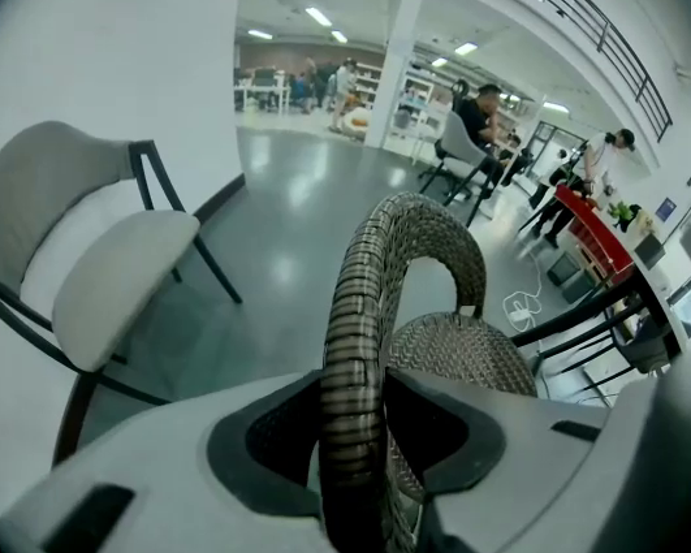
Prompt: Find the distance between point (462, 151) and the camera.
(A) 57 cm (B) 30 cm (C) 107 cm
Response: C

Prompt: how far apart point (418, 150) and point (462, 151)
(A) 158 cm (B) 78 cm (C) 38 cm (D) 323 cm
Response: A

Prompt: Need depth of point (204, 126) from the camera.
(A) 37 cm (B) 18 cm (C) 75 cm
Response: C

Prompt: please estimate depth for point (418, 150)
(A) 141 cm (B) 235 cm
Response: B

